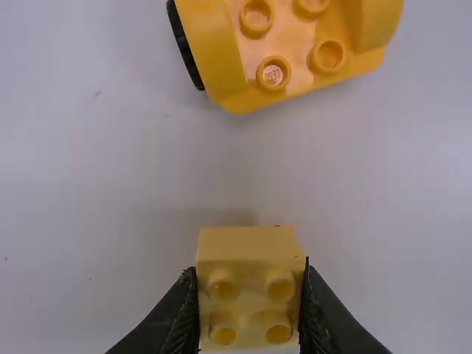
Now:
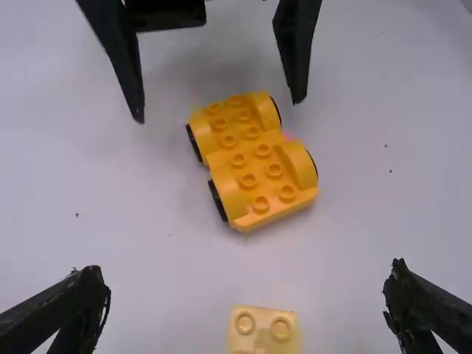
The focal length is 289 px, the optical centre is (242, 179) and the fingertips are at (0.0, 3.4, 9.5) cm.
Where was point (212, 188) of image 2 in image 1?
[173, 20]
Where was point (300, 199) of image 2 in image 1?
[349, 72]
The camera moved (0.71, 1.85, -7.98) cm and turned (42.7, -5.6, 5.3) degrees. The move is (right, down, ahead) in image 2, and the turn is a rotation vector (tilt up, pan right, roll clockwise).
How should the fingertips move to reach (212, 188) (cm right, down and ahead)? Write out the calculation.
Match in image 1: (173, 20)
Lens distortion: small
Without the rotation = (173, 20) rotated by (-42.7, 5.6, -5.3) degrees = (205, 256)
Parallax in y = 256 - 188 = 68 px
Pixels from centre = 256 - 179 = 77 px
Depth = (focal length * move down - pixels from centre * move ahead) / parallax = (289 * 1.85 - 77 * (-7.98)) / 68 = (534.65 - (-614.46)) / 68 = 1149.11 / 68 = 16.9 cm
Right of the camera = (x - centre x) * depth / focal length = (212 - 242) * 16.9 / 289 = -1.8 cm
Down from the camera = (y - centre y) * depth / focal length = (188 - 179) * 16.9 / 289 = 0.5 cm
Offset = (right, down, depth) - fingertips = (-1.8, 0.5, 16.9) - (0.0, 3.4, 9.5) = (-1.8, -2.9, 7.4) cm
Between the fingers? no
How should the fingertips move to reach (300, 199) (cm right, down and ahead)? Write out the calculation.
Match in image 1: (349, 72)
Lens distortion: small
Without the rotation = (349, 72) rotated by (-42.7, 5.6, -5.3) degrees = (383, 286)
Parallax in y = 286 - 199 = 87 px
Pixels from centre = 286 - 179 = 107 px
Depth = (focal length * move down - pixels from centre * move ahead) / parallax = (289 * 1.85 - 107 * (-7.98)) / 87 = (534.65 - (-853.86)) / 87 = 1388.51 / 87 = 16.0 cm
Right of the camera = (x - centre x) * depth / focal length = (300 - 242) * 16.0 / 289 = 3.2 cm
Down from the camera = (y - centre y) * depth / focal length = (199 - 179) * 16.0 / 289 = 1.1 cm
Offset = (right, down, depth) - fingertips = (3.2, 1.1, 16.0) - (0.0, 3.4, 9.5) = (3.2, -2.3, 6.5) cm
Between the fingers? no
